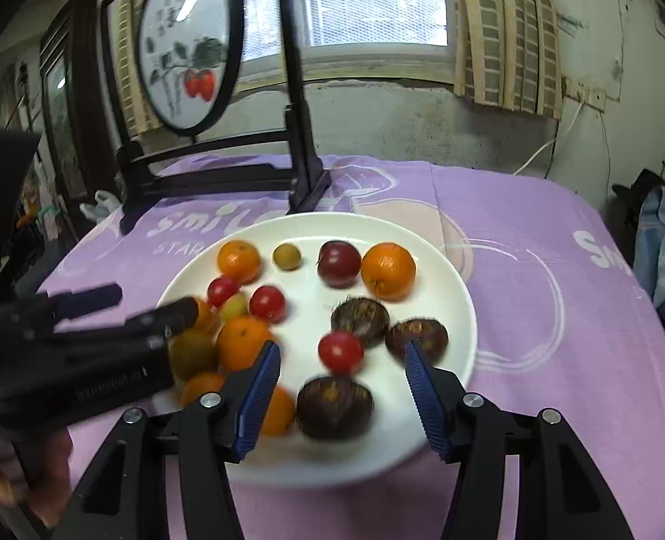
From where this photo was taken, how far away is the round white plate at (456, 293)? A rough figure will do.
20 cm
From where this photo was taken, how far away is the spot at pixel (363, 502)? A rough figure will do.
12 cm
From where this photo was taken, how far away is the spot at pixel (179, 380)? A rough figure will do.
17 cm
